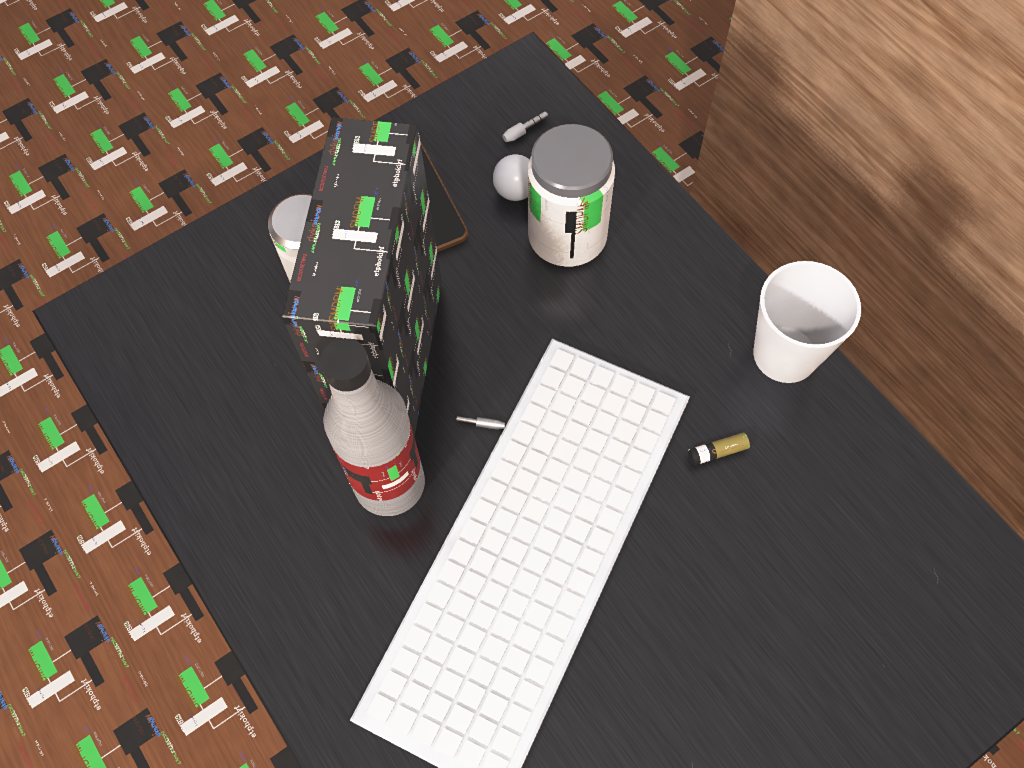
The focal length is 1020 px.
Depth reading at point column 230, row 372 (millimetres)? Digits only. 907
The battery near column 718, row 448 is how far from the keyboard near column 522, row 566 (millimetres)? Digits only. 192
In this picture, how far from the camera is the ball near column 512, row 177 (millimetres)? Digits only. 945
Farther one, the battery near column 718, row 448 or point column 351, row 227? battery near column 718, row 448
